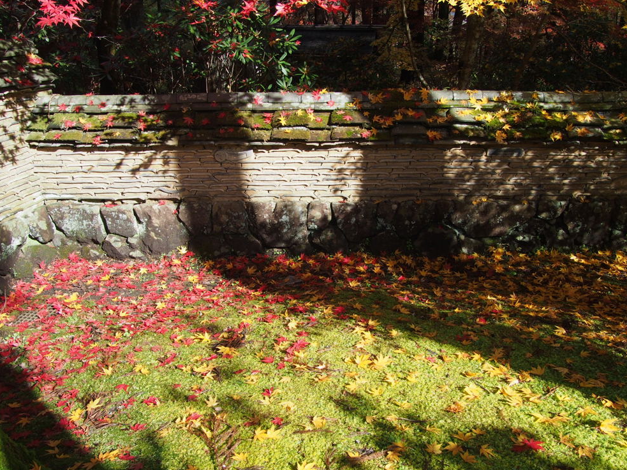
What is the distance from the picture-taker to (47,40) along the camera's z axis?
7.94m

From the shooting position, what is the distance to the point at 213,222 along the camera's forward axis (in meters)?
6.47

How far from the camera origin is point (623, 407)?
3570mm

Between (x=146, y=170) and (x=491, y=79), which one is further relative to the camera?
(x=491, y=79)

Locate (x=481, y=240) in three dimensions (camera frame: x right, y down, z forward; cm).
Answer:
(224, 8, 647)

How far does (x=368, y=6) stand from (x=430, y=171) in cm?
929

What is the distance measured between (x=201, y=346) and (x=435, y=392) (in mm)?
2153

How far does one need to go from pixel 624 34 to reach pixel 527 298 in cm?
643

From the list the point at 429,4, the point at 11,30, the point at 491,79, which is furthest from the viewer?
the point at 429,4

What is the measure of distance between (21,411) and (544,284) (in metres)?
5.40

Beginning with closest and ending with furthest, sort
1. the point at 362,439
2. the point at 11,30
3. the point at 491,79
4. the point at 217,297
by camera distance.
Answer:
1. the point at 362,439
2. the point at 217,297
3. the point at 11,30
4. the point at 491,79

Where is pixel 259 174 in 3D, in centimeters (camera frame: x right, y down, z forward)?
(-70, -80, 639)

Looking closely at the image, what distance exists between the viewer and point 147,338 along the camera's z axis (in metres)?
4.76

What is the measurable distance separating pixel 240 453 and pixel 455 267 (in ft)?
12.9

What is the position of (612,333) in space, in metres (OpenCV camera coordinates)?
(2.83, 0.94, 4.60)

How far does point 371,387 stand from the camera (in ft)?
12.7

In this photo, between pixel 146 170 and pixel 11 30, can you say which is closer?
pixel 146 170

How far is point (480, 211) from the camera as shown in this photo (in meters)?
6.36

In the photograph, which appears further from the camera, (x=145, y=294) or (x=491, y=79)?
(x=491, y=79)

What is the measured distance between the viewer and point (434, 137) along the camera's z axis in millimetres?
6080

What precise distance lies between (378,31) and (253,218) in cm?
795

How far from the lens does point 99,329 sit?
4.94m

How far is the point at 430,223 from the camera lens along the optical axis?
21.0 ft
